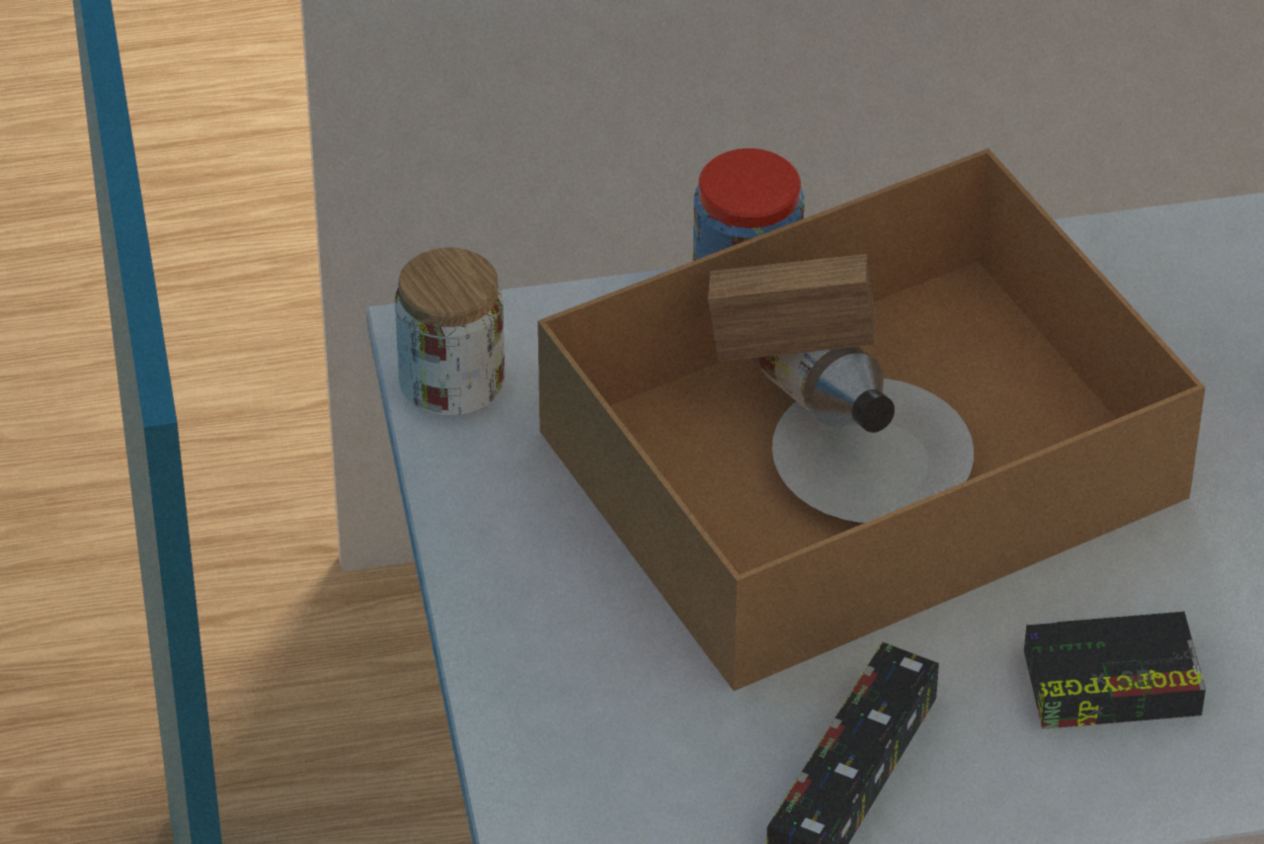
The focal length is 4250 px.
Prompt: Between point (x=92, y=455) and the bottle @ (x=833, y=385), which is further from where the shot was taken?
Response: point (x=92, y=455)

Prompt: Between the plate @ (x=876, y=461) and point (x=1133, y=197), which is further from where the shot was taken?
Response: point (x=1133, y=197)

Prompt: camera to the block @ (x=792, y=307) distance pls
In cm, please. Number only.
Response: 319

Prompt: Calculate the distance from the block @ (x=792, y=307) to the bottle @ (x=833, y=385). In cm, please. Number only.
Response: 7

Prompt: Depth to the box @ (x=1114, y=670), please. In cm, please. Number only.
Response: 307

